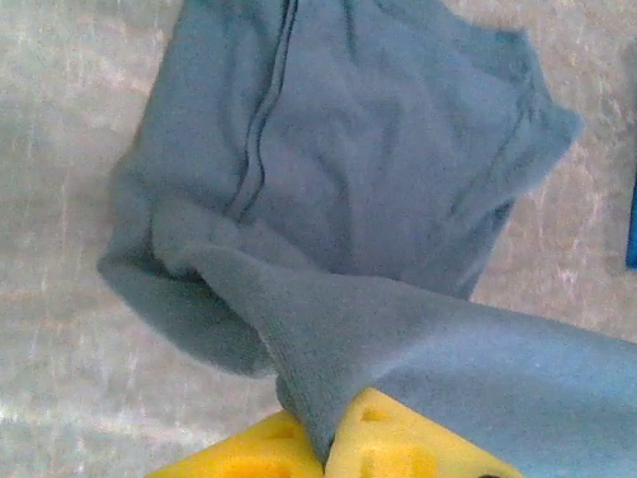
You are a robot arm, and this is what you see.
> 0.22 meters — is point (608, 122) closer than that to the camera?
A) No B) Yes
A
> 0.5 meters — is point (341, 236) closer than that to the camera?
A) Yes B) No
A
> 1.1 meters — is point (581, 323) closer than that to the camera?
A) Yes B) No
A
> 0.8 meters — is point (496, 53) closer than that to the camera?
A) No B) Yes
B
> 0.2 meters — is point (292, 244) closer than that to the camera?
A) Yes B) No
B
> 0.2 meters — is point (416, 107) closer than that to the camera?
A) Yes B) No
B
